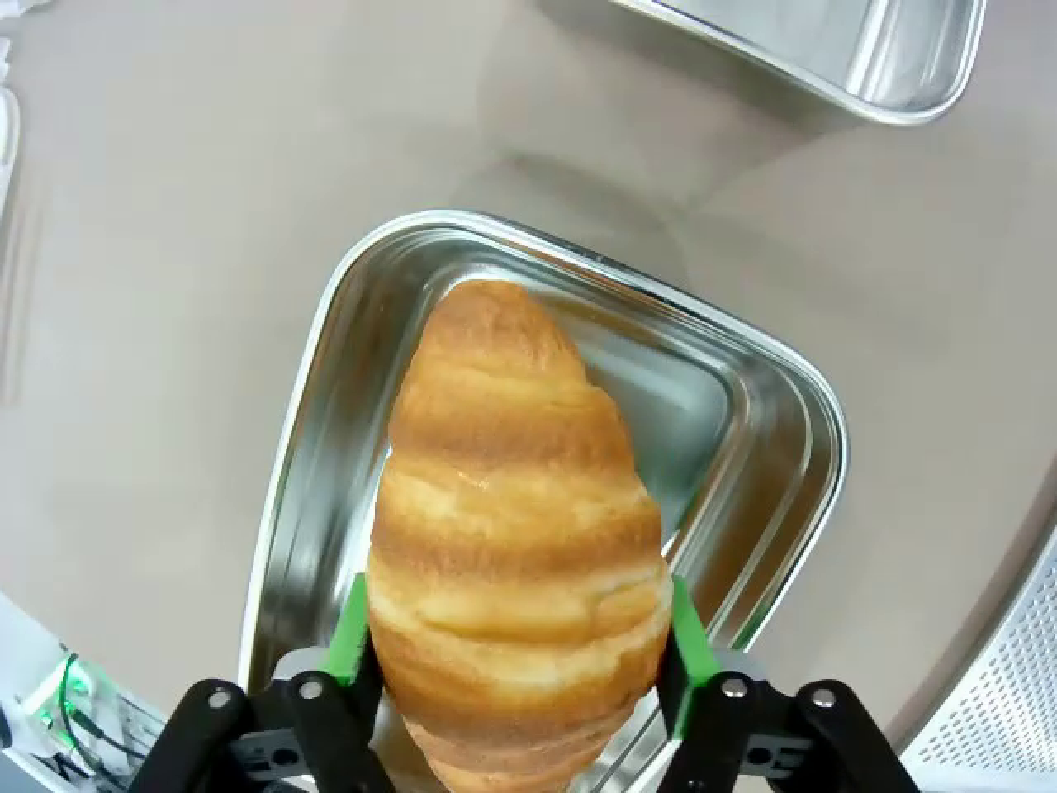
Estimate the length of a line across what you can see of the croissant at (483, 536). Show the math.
True size ≈ 5.5 cm
Opposite edges: (370, 536), (661, 536)
Size in the image = 661 − 370 = 291 px
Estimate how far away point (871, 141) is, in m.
0.150
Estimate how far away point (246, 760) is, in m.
0.082
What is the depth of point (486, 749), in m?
0.102
